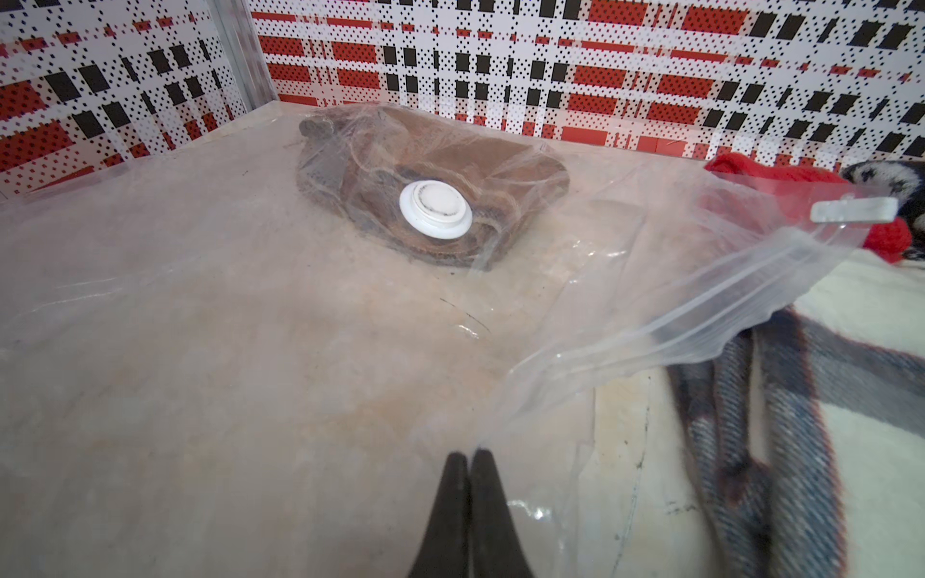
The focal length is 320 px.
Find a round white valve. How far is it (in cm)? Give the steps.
Position in the image: (435, 207)
Endpoints: (402, 192), (470, 226)
Span in pixels = √((470 − 402)² + (226 − 192)²) = 76 px
Physical span ≈ 5.7 cm
Depth = focal length × physical span ÷ span in pixels = 320 × 5.7 ÷ 76 = 24.0 cm
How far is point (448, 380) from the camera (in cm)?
19.2
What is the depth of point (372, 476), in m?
0.156
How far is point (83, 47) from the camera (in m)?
0.328
